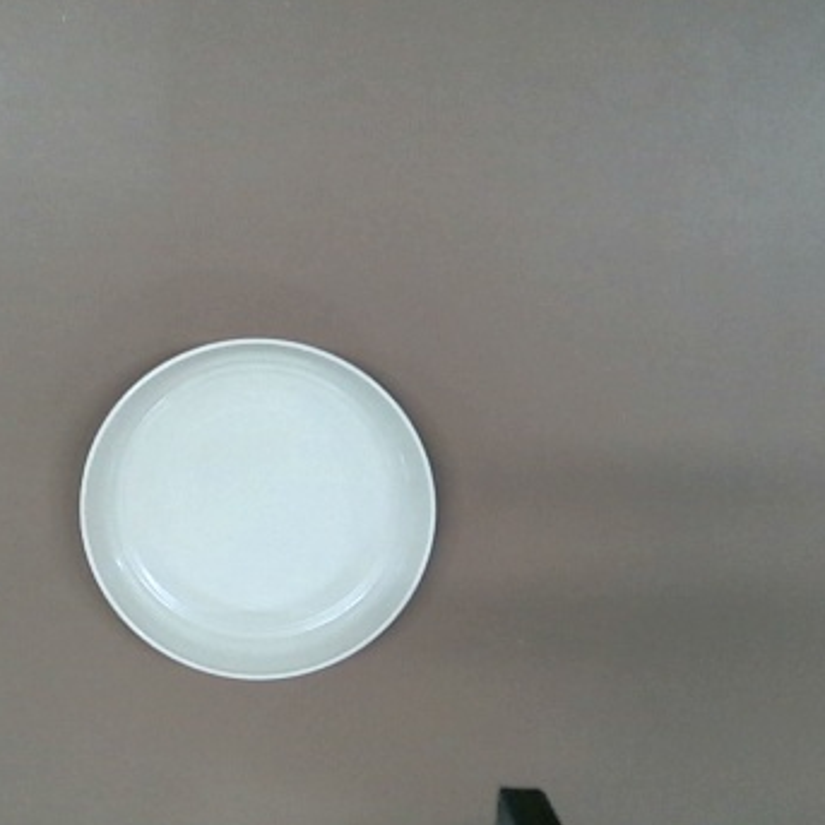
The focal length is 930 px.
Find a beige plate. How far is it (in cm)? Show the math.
Position in the image: (256, 506)
Endpoints: (80, 509), (436, 509)
Size in the image = 436 - 80 = 356 px
Real size ≈ 19.9 cm
Depth = focal length × real size / size in the image = 930 × 19.9 / 356 = 52.0 cm
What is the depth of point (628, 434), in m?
0.533
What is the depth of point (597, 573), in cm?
55.3
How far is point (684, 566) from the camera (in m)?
0.552
